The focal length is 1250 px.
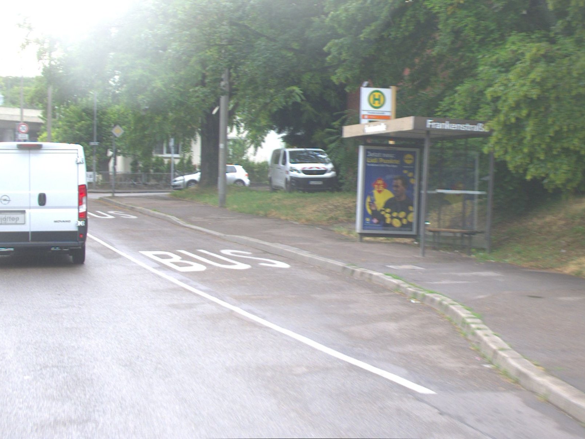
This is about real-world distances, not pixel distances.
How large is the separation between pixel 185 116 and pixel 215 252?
30.2m

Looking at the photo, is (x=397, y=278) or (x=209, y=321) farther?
(x=397, y=278)

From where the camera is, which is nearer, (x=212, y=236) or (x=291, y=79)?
(x=212, y=236)

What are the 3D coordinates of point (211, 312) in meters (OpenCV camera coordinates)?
(-1.00, 1.14, 15.42)

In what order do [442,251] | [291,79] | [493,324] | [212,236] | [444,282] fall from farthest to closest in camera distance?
[291,79]
[212,236]
[442,251]
[444,282]
[493,324]

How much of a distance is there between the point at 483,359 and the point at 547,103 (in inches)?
356

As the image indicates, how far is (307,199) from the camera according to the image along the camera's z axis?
40.9 m

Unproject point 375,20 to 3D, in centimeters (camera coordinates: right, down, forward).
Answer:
(199, -475, 3003)

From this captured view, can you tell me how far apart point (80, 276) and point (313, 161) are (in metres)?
28.2

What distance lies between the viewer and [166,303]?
16.3 meters

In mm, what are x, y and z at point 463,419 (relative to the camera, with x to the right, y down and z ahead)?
(1166, 1354, 8552)

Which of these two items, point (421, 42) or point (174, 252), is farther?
point (421, 42)

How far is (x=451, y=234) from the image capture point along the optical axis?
2628 centimetres

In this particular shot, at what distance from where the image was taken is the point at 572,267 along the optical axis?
66.3 feet

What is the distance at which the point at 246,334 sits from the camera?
1352 cm

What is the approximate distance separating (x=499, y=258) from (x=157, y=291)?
291 inches

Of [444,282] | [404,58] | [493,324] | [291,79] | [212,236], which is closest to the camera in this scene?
[493,324]

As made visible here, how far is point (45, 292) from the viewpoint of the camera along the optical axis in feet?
58.3

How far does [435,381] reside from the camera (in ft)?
34.0

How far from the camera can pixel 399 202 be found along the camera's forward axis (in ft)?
88.7

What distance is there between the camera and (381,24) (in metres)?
30.4

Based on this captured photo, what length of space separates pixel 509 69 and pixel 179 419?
1788cm

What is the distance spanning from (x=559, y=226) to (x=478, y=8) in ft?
17.8
